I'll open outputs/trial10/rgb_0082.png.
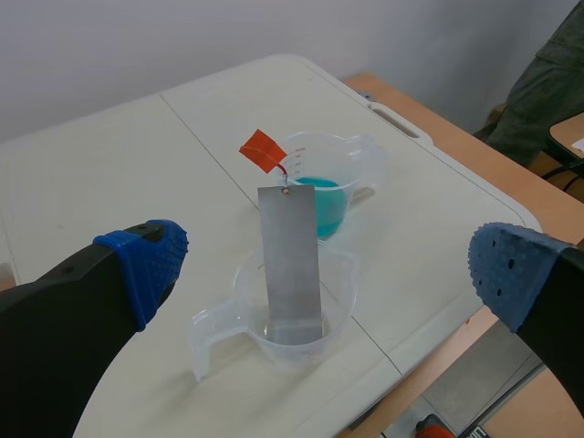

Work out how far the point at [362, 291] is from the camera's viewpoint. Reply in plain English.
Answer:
About 35.8 cm from the camera.
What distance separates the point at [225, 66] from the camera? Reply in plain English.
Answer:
It's 71.3 cm away.
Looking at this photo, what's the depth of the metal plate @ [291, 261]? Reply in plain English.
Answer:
Depth: 28.7 cm.
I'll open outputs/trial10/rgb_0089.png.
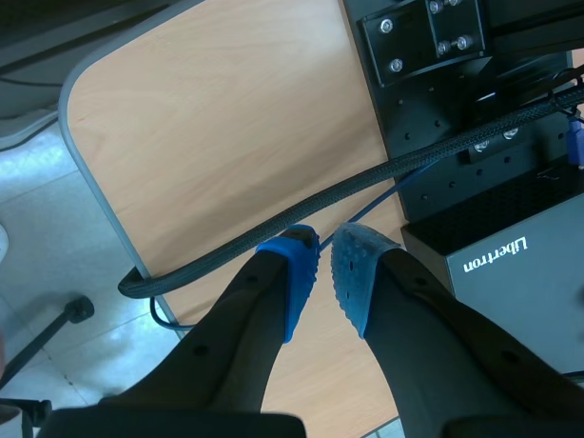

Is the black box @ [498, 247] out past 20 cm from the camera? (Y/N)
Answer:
Y
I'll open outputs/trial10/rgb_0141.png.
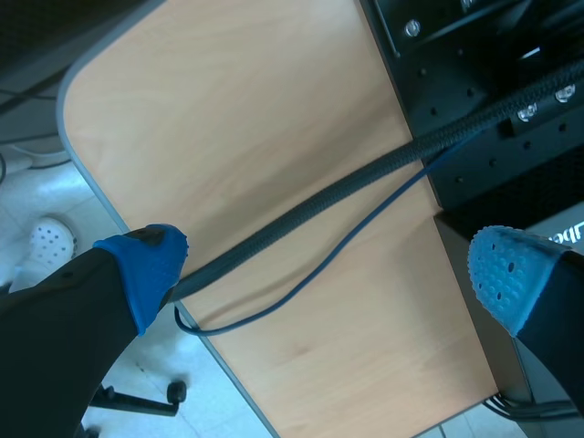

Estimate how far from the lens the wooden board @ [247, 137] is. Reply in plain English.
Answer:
Close to 28.0 cm.
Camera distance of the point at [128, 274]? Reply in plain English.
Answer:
Somewhere near 8.6 cm.
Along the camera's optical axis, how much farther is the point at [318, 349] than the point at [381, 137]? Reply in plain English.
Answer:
That's about 6.2 cm.
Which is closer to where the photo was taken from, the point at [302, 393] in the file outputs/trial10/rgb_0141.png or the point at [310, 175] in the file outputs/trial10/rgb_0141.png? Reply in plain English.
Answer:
The point at [310, 175] in the file outputs/trial10/rgb_0141.png, it seems.
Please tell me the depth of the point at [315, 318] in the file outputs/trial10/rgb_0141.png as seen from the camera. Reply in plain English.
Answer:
Its depth is about 34.0 cm.
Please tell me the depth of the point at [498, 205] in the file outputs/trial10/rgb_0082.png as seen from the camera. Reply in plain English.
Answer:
Looks like 43.6 cm.
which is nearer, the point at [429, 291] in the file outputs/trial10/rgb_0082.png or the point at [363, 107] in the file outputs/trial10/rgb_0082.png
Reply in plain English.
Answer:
That would be the point at [429, 291] in the file outputs/trial10/rgb_0082.png.
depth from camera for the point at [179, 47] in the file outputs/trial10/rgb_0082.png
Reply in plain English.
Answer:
Approximately 64.7 cm.
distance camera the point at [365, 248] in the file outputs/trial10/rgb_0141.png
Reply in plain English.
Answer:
I'd say 32.2 cm.
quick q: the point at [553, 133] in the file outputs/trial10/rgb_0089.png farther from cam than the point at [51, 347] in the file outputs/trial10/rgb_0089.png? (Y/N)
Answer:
N
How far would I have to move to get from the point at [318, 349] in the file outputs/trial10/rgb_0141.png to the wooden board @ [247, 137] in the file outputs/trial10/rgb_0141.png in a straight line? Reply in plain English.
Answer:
The distance is about 21.2 cm.
